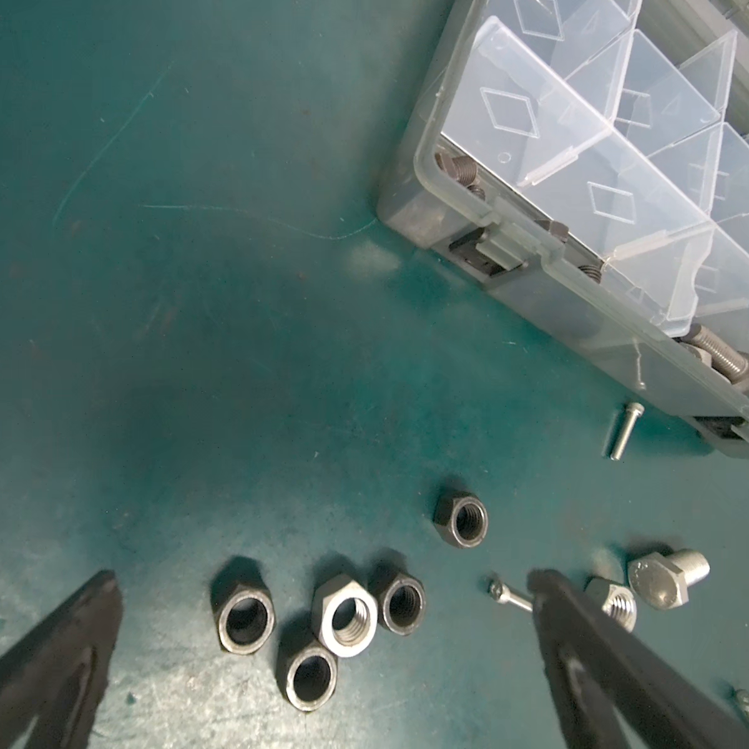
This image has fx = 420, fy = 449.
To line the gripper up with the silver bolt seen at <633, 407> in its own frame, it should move 186 millimetres to the right and 46 millimetres down.
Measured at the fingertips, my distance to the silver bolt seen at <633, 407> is 243 millimetres.
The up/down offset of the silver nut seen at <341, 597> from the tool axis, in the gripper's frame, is 60 millimetres down.
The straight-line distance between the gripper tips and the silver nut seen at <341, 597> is 76 millimetres.
